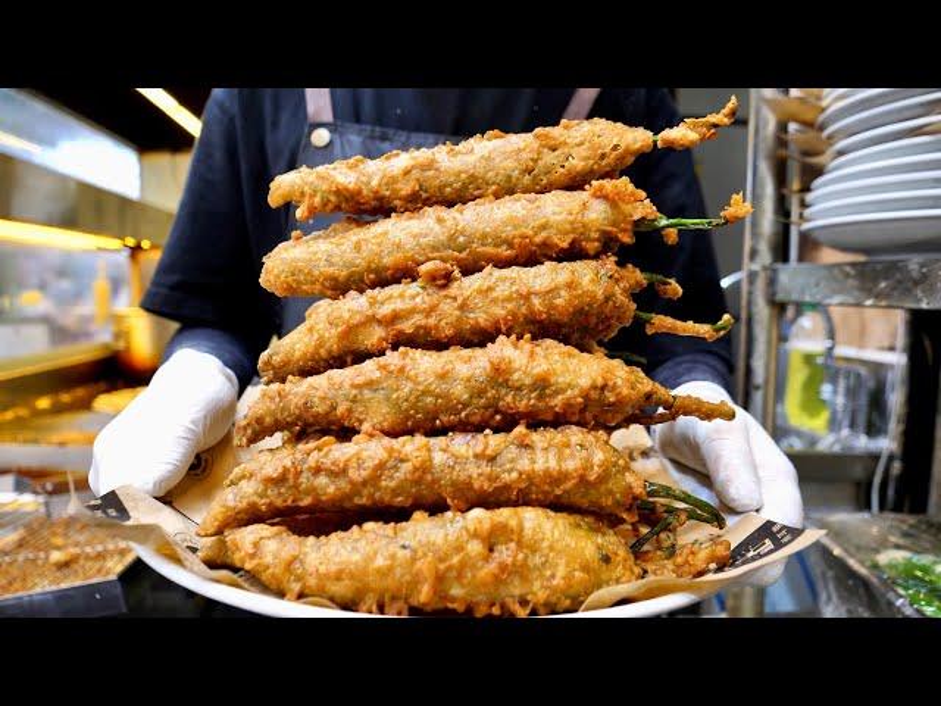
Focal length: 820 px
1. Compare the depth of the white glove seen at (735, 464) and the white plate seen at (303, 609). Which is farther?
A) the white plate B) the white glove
B
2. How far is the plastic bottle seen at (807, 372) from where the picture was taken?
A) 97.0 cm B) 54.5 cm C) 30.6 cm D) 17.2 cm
A
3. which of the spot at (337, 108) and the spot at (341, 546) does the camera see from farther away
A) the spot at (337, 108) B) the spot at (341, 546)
A
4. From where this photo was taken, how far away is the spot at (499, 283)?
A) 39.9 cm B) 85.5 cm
A
